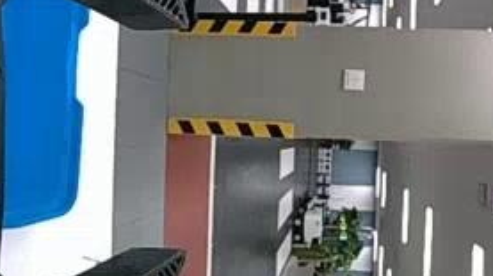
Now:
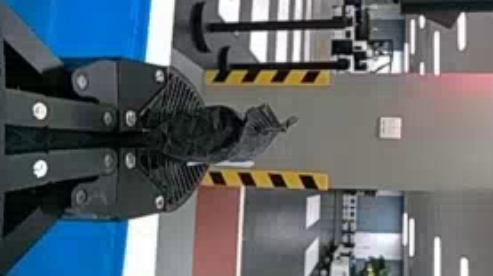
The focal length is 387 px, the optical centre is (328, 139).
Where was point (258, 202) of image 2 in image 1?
[230, 152]
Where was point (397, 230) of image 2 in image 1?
[370, 183]
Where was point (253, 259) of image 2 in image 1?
[226, 206]
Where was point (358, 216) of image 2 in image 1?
[333, 169]
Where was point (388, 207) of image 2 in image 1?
[363, 161]
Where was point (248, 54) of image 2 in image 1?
[217, 3]
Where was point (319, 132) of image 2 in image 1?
[285, 83]
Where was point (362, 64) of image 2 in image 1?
[339, 17]
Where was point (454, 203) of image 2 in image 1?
[423, 157]
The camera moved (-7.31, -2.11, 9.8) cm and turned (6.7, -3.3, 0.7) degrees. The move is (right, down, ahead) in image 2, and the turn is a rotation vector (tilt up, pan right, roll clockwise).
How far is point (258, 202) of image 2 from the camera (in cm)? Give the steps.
Match in image 1: (230, 152)
Lens distortion: small
Corrected for the turn = (230, 152) rotated by (-6.7, 3.3, -0.7) degrees = (253, 198)
Shift in x = 253 - 258 = -5 px, too small to triangulate
Depth: about 379.8 cm
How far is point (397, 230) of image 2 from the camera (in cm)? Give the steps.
Match in image 1: (370, 183)
Lens distortion: small
Corrected for the turn = (370, 183) rotated by (-6.7, 3.3, -0.7) degrees = (395, 230)
Shift in x = 395 - 397 = -2 px, too small to triangulate
Depth: about 1417.8 cm
